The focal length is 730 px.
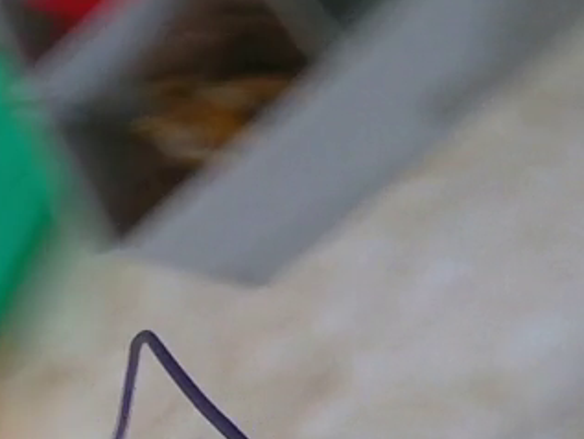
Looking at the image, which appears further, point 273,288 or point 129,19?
point 273,288

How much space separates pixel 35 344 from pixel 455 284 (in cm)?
17.3

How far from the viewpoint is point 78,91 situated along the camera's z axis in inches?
8.63

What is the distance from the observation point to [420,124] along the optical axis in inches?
8.68

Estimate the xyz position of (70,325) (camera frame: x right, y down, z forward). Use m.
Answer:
(-0.089, 0.043, 0.288)

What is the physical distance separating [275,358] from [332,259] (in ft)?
0.13

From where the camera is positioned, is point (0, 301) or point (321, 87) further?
point (0, 301)

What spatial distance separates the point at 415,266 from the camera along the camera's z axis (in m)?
0.23

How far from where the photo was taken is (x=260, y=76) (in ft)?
0.71

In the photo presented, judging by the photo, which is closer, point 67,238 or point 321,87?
point 321,87

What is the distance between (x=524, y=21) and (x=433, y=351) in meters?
0.10

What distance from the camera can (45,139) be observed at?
20.9cm

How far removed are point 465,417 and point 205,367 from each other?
9.3 centimetres

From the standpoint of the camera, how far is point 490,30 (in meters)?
0.20

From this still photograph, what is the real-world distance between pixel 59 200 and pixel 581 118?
0.635 ft

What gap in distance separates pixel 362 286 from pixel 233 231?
0.180ft

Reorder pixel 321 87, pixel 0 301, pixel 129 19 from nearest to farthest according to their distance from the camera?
pixel 321 87, pixel 129 19, pixel 0 301

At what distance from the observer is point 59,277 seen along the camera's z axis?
11.67 inches

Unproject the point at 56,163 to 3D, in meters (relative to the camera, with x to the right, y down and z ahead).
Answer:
(-0.068, -0.016, 0.206)

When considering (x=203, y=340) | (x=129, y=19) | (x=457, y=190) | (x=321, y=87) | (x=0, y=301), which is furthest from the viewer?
(x=0, y=301)

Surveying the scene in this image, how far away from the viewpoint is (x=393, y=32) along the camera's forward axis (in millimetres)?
172

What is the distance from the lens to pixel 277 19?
0.640 feet

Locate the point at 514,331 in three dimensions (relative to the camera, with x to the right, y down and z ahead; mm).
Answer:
(66, 33, 217)
